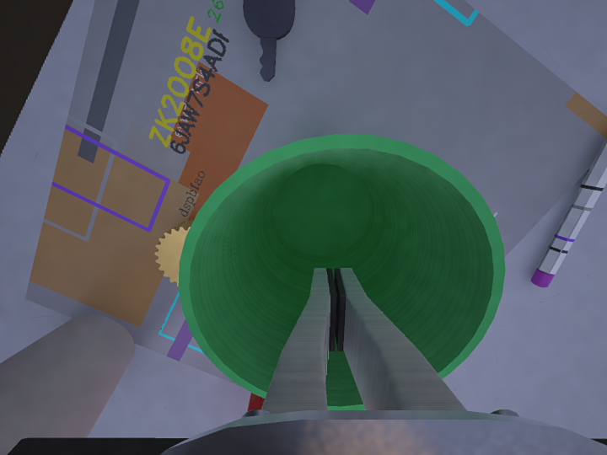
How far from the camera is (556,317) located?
0.611 ft

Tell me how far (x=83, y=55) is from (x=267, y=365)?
173 millimetres

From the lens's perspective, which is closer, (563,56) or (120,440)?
(120,440)

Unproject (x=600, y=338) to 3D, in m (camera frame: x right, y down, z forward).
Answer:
(0.221, 0.083, 0.193)

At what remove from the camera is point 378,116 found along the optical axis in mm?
140

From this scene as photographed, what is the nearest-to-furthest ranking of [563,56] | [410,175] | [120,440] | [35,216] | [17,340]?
[120,440], [410,175], [563,56], [35,216], [17,340]

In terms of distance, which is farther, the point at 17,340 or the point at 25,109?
the point at 17,340

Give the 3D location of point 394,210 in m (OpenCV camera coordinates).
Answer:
(0.042, -0.008, 0.121)

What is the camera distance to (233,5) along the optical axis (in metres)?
0.124

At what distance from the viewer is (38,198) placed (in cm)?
15.8

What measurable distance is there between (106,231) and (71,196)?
2.7cm

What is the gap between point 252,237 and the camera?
0.397 feet

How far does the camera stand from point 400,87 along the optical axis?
0.135 meters

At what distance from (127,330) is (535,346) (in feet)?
1.008

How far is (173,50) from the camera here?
13.0 cm

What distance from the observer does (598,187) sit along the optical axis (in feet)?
0.473

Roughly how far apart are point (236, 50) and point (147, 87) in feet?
0.167
